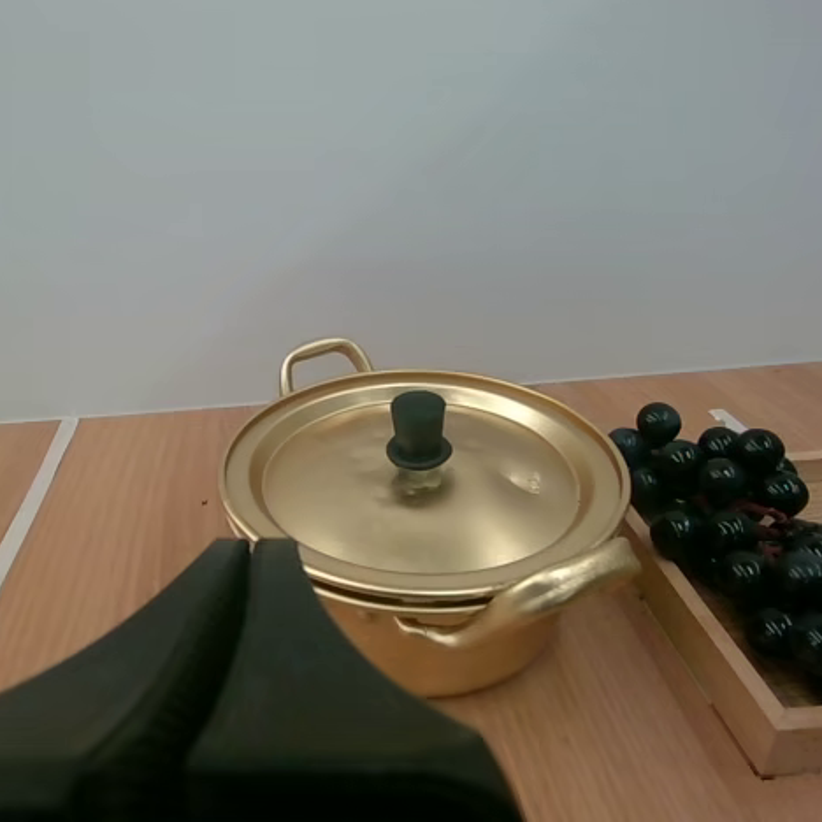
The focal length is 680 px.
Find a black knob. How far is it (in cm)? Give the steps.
Pixel: (417, 445)
Edge pixels: (418, 390), (418, 469)
Apparent span = 469 - 390 = 79 px
Actual span: about 3.3 cm
Depth = focal length * actual span / apparent span = 680 * 3.3 / 79 = 28.4 cm
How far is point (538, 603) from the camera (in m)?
0.20
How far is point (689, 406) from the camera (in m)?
0.47
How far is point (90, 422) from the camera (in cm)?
49.1
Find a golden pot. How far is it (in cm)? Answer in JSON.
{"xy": [452, 504], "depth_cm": 26.3}
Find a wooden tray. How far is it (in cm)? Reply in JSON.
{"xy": [784, 729], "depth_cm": 22.7}
